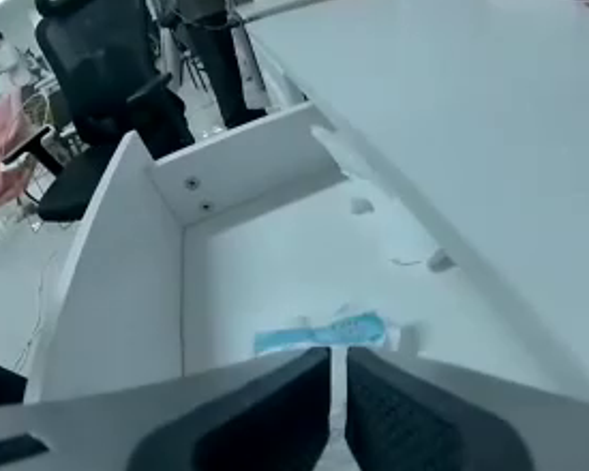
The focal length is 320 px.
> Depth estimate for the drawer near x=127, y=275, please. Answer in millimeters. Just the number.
211
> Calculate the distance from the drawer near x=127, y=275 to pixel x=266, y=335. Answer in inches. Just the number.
4.0
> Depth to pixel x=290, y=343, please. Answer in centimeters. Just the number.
20.7
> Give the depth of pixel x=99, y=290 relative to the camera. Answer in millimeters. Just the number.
179
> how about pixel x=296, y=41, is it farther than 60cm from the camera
No.
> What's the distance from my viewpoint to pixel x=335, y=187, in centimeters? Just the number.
31.3
